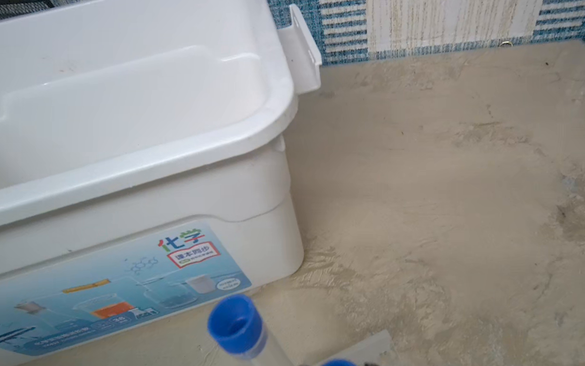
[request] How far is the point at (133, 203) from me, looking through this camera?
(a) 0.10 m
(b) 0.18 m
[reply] b
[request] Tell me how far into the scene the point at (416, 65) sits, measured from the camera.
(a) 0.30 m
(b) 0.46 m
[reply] b
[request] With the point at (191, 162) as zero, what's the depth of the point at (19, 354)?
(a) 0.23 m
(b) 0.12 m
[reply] b
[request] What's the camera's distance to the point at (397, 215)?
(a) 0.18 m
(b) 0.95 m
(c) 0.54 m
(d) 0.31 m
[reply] d
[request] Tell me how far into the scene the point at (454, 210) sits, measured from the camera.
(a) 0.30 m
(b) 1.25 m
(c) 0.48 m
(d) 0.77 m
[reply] a
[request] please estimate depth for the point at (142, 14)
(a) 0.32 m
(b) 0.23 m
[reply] a
